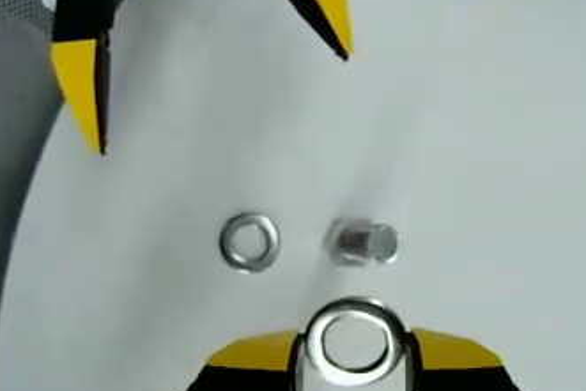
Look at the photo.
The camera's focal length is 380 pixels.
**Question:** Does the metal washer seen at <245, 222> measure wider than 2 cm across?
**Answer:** yep

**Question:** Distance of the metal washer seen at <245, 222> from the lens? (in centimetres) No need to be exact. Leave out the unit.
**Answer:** 22

